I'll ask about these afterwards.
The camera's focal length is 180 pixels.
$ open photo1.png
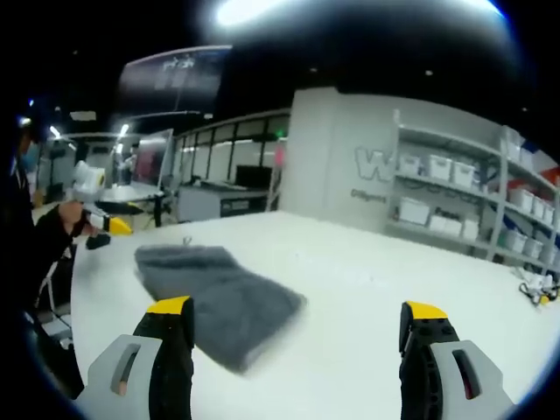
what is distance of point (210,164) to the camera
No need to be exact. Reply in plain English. The depth is 4.5 metres.
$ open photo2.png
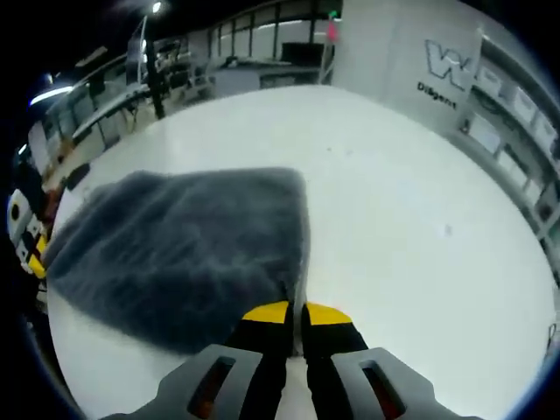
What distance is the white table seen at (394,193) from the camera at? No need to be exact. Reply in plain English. Approximately 0.2 metres.
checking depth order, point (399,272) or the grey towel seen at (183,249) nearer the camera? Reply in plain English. Going with the grey towel seen at (183,249).
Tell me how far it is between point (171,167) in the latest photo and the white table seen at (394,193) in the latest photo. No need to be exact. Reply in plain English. Somewhere around 0.3 metres.
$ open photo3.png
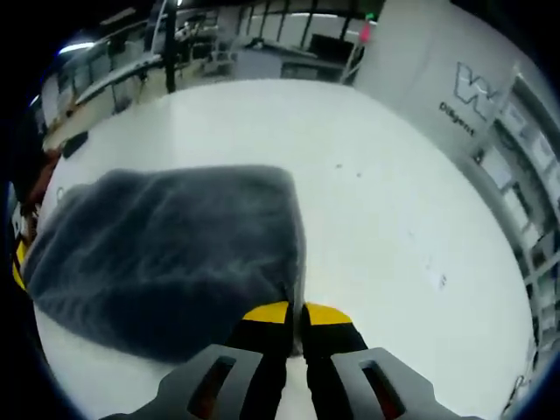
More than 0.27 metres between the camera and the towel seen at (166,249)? no
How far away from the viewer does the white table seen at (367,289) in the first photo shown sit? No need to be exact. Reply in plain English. Looks like 0.4 metres.
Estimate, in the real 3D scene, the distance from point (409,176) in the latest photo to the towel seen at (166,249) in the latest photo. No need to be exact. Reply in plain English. Looks like 0.4 metres.
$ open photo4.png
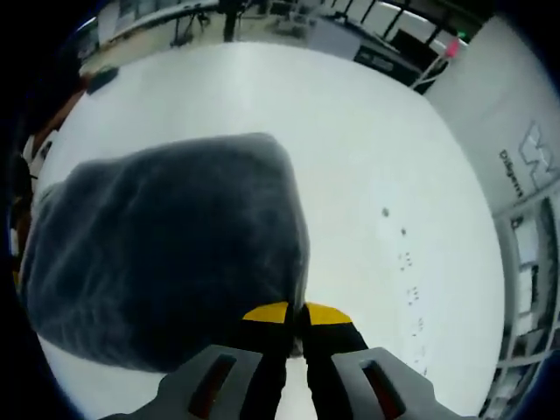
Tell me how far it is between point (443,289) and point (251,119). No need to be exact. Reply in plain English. That's roughly 0.3 metres.
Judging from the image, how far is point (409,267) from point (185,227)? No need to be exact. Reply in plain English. Estimated: 0.2 metres.
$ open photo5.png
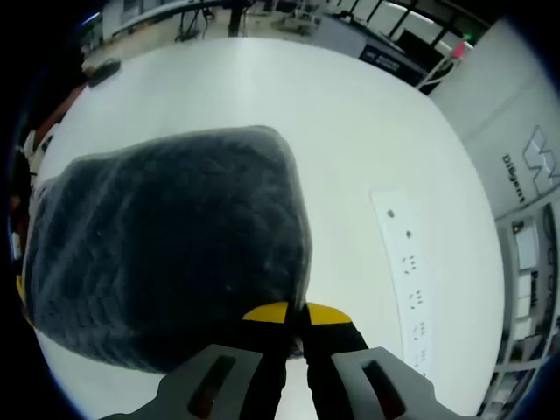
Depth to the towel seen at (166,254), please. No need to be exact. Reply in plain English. Depth: 0.1 metres.
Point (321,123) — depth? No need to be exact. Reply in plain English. I'd estimate 0.2 metres.
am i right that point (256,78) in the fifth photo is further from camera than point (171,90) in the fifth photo yes
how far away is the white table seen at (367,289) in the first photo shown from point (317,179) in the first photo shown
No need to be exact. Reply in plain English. It's about 2.5 metres.
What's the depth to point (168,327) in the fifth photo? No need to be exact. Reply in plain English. 0.1 metres.
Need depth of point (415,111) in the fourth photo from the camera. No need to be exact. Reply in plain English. Looks like 0.4 metres.
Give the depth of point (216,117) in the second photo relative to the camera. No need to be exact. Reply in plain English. Close to 0.4 metres.
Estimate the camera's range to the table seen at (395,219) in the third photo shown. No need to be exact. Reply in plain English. Somewhere near 0.2 metres.
